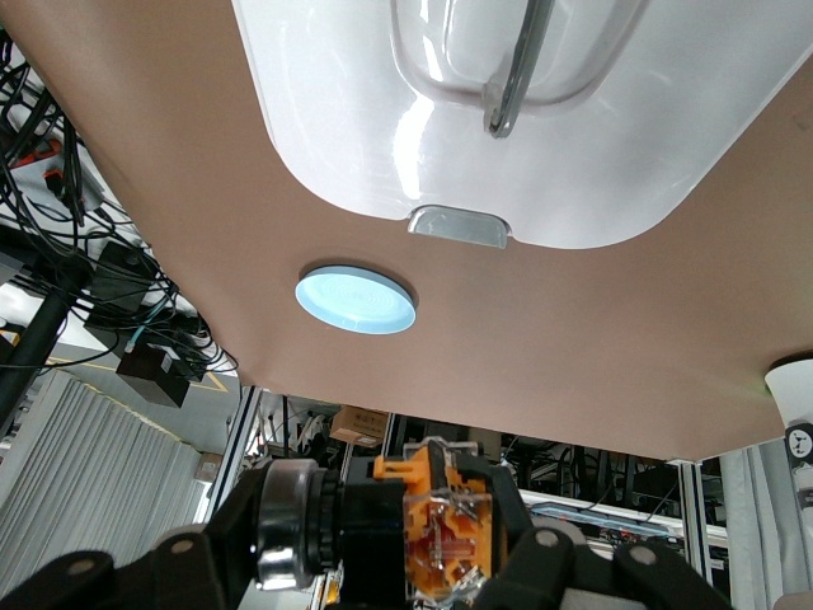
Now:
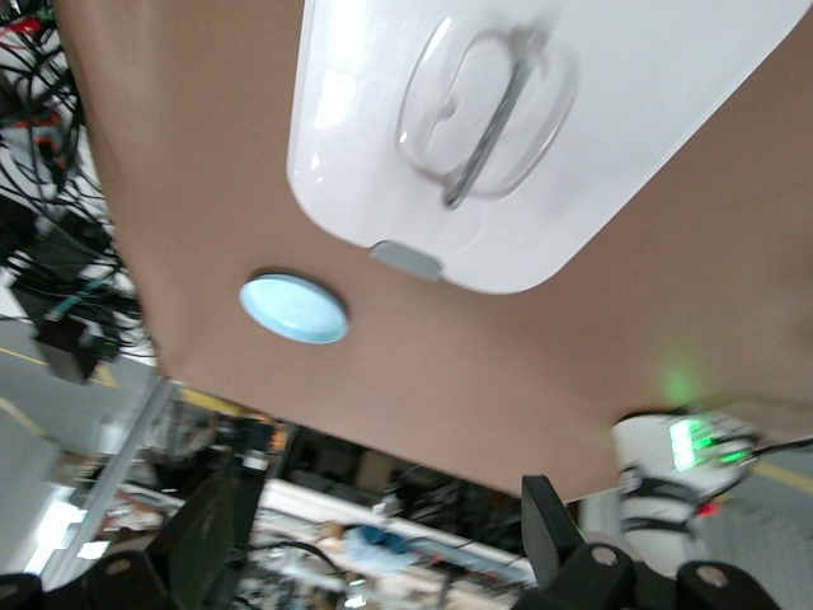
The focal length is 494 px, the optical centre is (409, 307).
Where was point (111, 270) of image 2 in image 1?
[166, 293]
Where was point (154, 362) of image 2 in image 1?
[237, 374]
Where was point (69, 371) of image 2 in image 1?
[161, 397]
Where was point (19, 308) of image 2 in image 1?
[102, 344]
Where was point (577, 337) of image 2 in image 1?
[703, 277]
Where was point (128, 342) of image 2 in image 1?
[207, 360]
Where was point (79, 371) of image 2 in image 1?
[168, 396]
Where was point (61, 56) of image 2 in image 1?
[32, 73]
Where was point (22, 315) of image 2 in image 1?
[108, 350]
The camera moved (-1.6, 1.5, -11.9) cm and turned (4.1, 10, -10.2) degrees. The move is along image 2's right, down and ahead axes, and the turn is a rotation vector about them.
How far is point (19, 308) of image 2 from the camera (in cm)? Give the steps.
Same point in image 1: (102, 344)
Lens distortion: small
Without the rotation = (102, 344) rotated by (-4.1, -10, 10.2) degrees = (-40, 316)
Shift in x = -40 - 19 = -59 px
Pixels from centre = -40 - 409 = -449 px
Depth = (focal length * move right - pixels from centre * move ahead) / shift = (494 * (-1.6) - (-449) * (-11.9)) / (-59) = (-790.4 - 5343.1) / (-59) = -6133.5 / (-59) = 104.0 cm
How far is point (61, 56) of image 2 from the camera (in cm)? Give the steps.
Same point in image 1: (32, 73)
Lens distortion: small
Without the rotation = (32, 73) rotated by (-4.1, -10, 10.2) degrees = (-53, 5)
Shift in x = -53 - 61 = -114 px
Pixels from centre = -53 - 409 = -462 px
Depth = (focal length * move right - pixels from centre * move ahead) / shift = (494 * (-1.6) - (-462) * (-11.9)) / (-114) = (-790.4 - 5497.8) / (-114) = -6288.2 / (-114) = 55.2 cm
